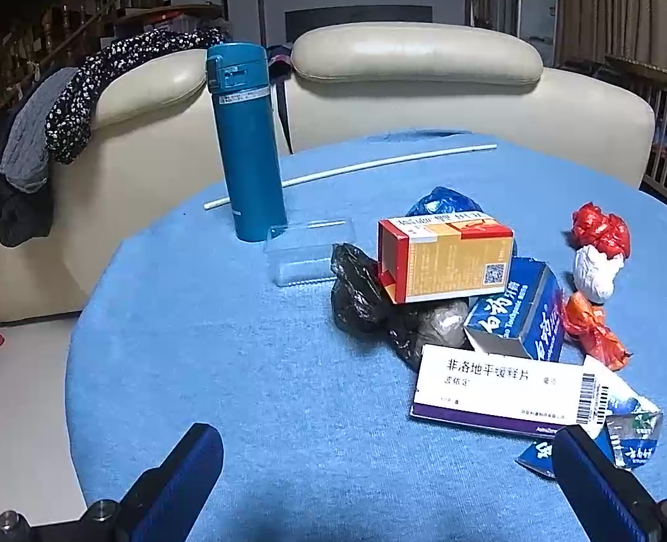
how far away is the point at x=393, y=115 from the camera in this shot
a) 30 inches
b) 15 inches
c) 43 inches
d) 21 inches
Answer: a)
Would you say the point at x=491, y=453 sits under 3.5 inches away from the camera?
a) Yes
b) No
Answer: b)
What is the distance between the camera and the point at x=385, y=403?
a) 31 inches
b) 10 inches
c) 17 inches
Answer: b)
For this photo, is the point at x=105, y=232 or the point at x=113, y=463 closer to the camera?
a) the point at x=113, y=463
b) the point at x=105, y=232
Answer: a)
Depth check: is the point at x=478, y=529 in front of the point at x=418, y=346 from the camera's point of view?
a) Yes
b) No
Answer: a)
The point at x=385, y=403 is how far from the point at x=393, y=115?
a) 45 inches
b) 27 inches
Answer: b)
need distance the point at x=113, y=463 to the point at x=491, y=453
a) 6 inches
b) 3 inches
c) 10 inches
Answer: c)
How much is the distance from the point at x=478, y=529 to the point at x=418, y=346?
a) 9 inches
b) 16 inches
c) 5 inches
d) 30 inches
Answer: c)
